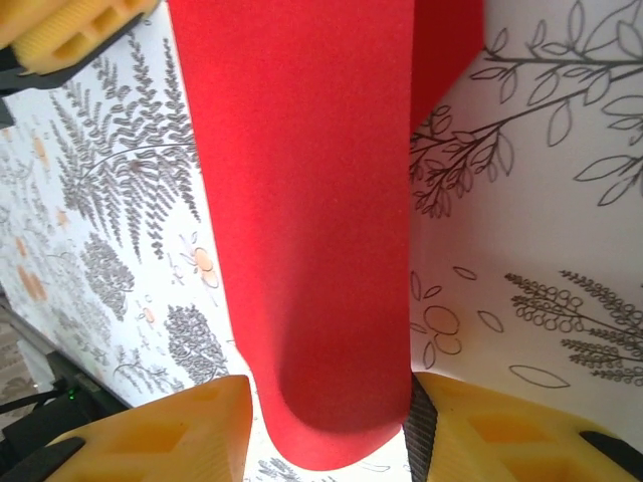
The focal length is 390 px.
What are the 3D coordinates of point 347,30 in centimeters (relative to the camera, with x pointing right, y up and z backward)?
(0.4, 3.3, -6.1)

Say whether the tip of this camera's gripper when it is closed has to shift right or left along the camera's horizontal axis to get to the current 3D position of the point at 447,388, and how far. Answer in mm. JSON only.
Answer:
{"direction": "right", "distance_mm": 24}

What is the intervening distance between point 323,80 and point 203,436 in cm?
6.1

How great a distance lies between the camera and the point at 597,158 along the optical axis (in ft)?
0.211

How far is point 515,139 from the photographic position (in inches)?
2.80

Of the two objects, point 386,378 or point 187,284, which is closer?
point 386,378

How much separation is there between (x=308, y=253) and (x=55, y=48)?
0.275 ft

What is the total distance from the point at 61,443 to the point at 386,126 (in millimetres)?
73

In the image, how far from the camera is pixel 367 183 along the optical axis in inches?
2.72

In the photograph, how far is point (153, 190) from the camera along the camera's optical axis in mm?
161

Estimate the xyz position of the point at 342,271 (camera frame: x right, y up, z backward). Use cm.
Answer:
(0.3, -0.6, -7.5)

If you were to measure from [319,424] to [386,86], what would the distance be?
71 millimetres

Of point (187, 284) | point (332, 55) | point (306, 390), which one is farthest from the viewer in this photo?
point (187, 284)

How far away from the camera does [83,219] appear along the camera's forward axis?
0.736 feet

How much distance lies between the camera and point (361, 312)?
78 mm

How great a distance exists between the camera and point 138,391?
27.4 centimetres

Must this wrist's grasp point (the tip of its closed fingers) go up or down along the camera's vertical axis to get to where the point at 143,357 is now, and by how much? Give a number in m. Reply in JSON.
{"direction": "down", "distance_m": 0.037}

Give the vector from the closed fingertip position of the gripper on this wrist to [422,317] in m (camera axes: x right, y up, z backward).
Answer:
(0.023, 0.016, -0.005)

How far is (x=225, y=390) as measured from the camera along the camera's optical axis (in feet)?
0.262

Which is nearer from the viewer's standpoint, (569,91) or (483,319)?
(569,91)

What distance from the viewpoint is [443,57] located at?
7.2cm

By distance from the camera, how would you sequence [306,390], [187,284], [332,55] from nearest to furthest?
[332,55] < [306,390] < [187,284]

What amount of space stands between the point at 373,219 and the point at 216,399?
4.6 cm

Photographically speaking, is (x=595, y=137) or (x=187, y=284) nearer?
(x=595, y=137)

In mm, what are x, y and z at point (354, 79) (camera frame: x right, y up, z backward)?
(5, 26, -63)

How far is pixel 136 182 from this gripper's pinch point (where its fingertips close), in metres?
0.127
